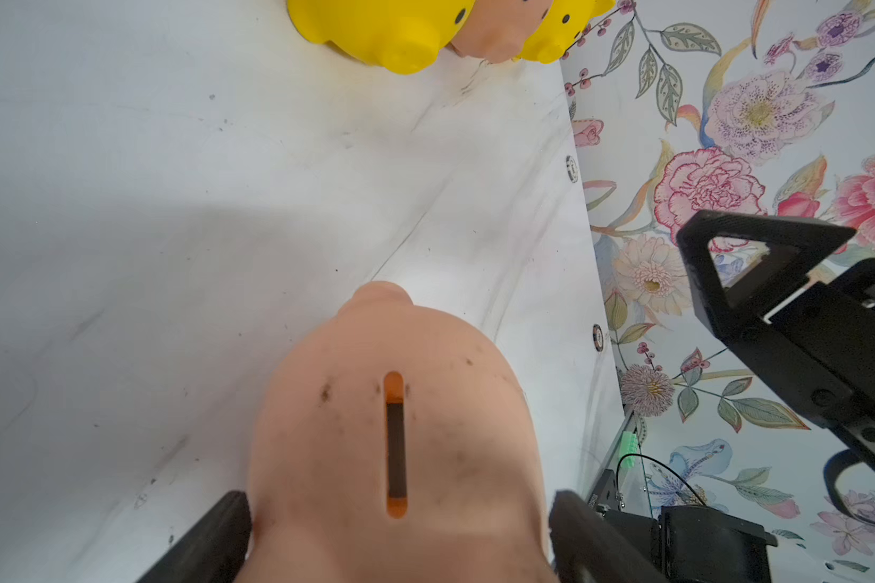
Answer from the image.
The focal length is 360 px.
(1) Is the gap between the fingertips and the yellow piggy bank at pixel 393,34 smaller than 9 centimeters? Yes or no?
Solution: No.
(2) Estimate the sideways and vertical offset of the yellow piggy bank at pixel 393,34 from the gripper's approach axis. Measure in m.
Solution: Left 0.004 meters / up 0.123 meters.
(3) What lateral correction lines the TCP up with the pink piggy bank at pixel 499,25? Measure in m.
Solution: Right 0.074 meters.
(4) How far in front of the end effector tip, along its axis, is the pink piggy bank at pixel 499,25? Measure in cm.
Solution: Roughly 26.6 centimeters.
